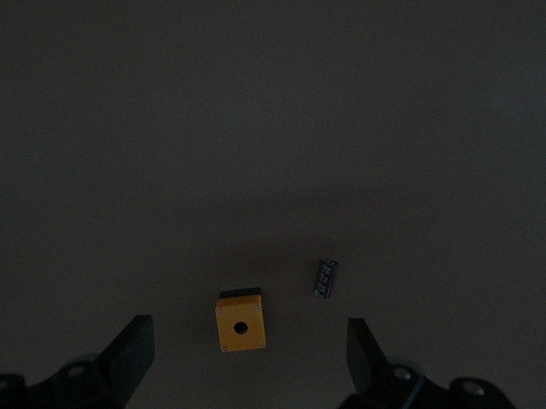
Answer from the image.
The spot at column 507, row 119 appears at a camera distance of 540 mm.
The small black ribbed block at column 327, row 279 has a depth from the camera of 551 mm.
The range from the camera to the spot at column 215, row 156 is 533 mm.
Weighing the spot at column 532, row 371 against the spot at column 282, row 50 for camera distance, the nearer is the spot at column 282, row 50.
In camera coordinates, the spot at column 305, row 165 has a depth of 541 mm.
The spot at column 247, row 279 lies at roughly 571 mm from the camera.
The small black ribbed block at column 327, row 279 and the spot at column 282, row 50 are 373 mm apart.
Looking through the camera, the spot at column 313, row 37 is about 507 mm away.
